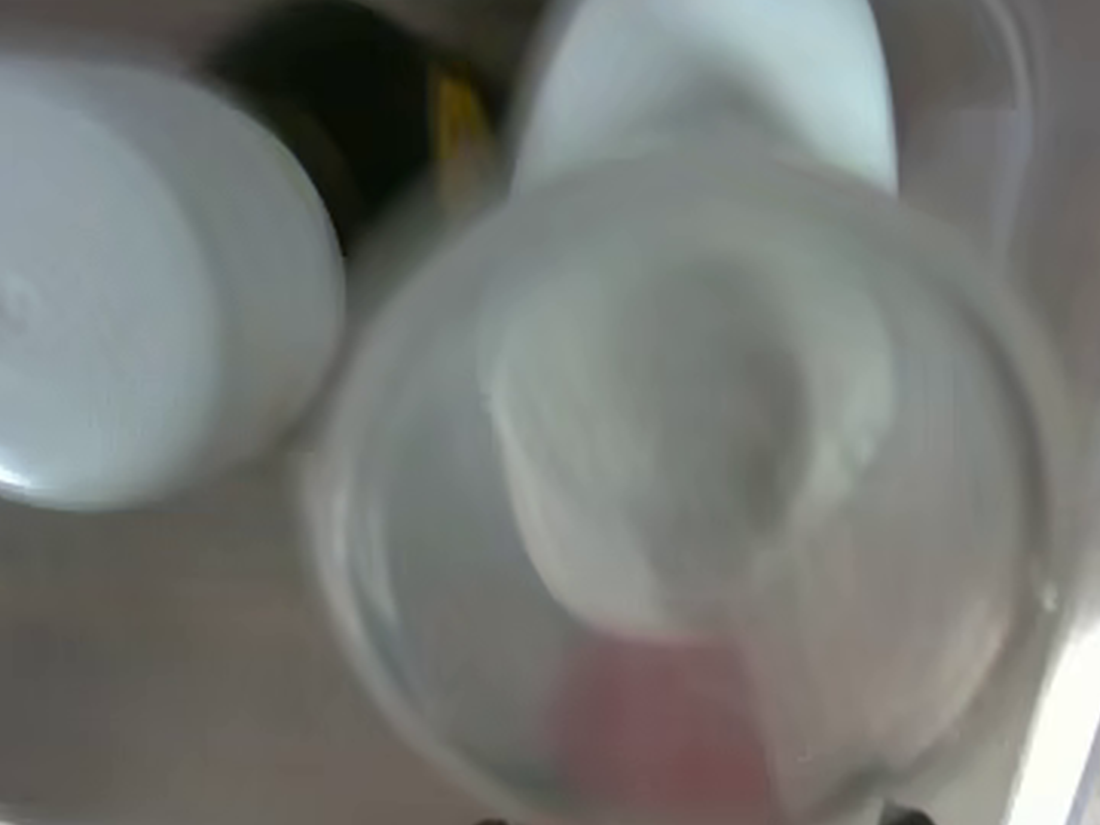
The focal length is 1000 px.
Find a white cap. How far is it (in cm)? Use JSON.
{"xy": [65, 279], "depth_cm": 6.5}
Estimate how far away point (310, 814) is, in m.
0.222
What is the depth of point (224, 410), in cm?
6.8
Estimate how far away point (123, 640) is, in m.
0.208
